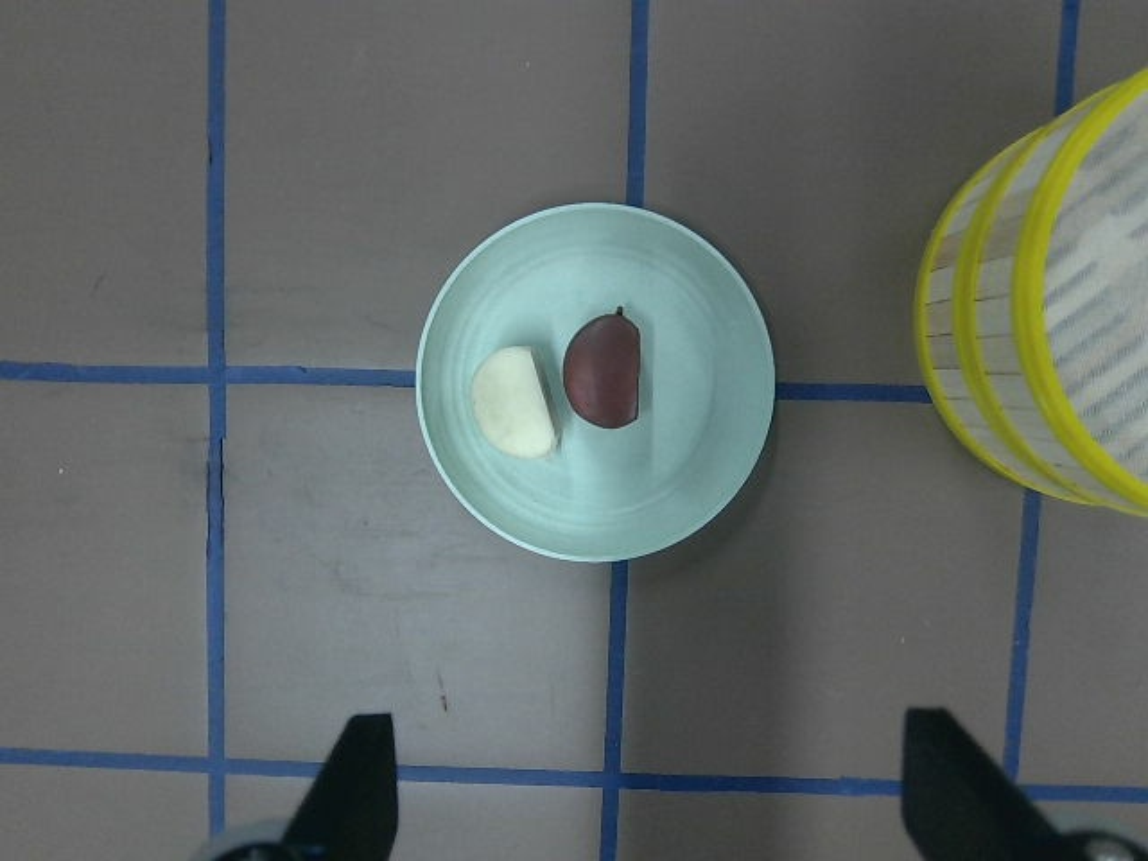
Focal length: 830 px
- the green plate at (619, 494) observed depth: 48.9 centimeters
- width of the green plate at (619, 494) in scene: 20.0 centimeters
